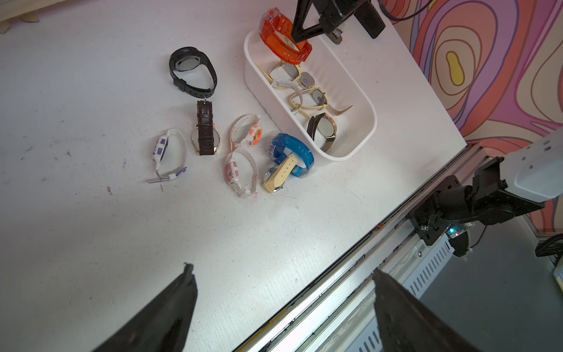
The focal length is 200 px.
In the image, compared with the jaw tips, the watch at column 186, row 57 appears higher.
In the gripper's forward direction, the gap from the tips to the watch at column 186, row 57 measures 26.8 centimetres.
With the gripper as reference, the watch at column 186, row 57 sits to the left.
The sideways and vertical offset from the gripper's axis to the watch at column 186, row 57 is 14.1 centimetres to the left and 9.9 centimetres up.
